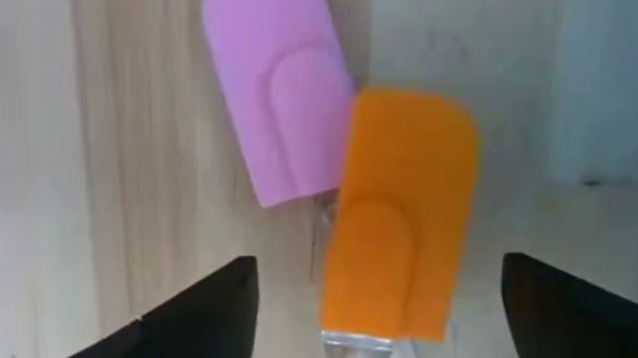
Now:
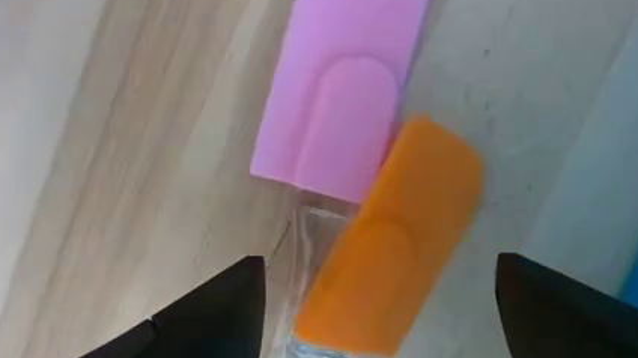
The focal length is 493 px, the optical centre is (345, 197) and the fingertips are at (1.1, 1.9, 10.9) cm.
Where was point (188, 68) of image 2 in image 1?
[168, 124]
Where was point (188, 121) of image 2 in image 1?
[188, 171]
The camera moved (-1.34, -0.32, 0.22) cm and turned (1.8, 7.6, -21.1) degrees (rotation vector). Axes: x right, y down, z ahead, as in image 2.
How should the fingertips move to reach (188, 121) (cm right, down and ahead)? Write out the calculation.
In image 1: (188, 171)
Lens distortion: small
Without the rotation = (188, 171) rotated by (-1.8, -7.6, 21.1) degrees = (133, 116)
Disparity in x = 133 - 188 = -55 px
Pixels from centre = 133 - 345 = -212 px
Depth = (focal length * move right - pixels from centre * move ahead) / disparity = (493 * (-1.34) - (-212) * 0.22) / (-55) = (-660.62 - (-46.64)) / (-55) = -613.98 / (-55) = 11.2 cm
Right of the camera = (x - centre x) * depth / focal length = (188 - 345) * 11.2 / 493 = -3.6 cm
Down from the camera = (y - centre y) * depth / focal length = (121 - 197) * 11.2 / 493 = -1.7 cm
From the fingertips = (right, down, depth) - fingertips = (-3.6, -1.7, 11.2) - (1.1, 1.9, 10.9) = (-4.7, -3.6, 0.3) cm
Between the fingers? no
